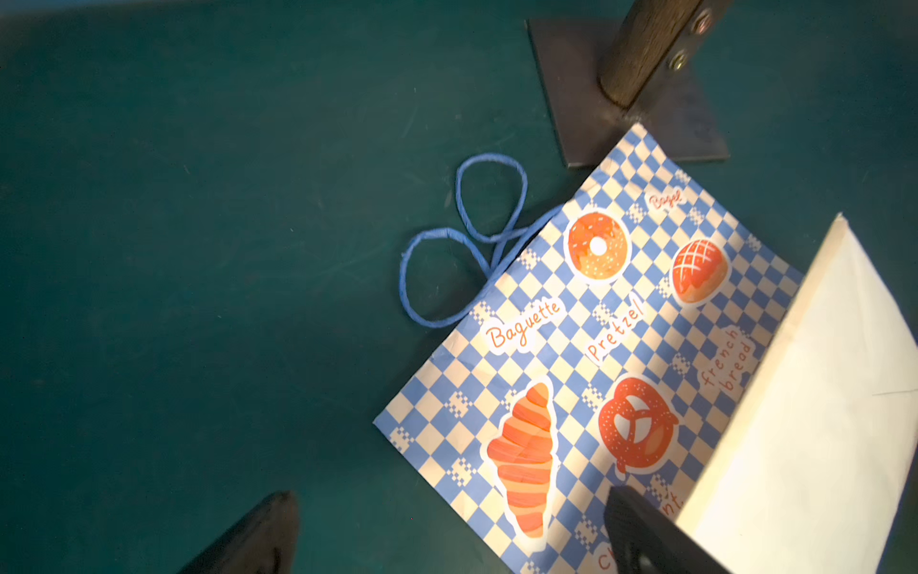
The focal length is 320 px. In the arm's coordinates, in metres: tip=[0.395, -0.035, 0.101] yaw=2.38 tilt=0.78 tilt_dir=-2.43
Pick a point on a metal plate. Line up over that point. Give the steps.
Metal plate: pixel (572, 44)
Where the gripper would land: (436, 453)
Offset right in the image: about 0.110 m
Offset up in the image: about 0.299 m
Image right, in the arm's axes = (cos(yaw), sin(yaw)) = (cos(2.38), sin(2.38)) = (-0.724, 0.690)
Image up, in the arm's axes = (-sin(yaw), cos(yaw)) = (-0.690, -0.724)
Move = offset right * image right + offset up * image up = 0.110 * (-0.724, 0.690) + 0.299 * (-0.690, -0.724) = (-0.286, -0.141) m
Goal = tip + move = (0.395, -0.035) + (-0.286, -0.141) = (0.109, -0.176) m
Distance to move = sqrt((-0.286)^2 + (-0.141)^2) = 0.319 m
Lined up already (within 0.02 m)? 0.319 >= 0.02, so no
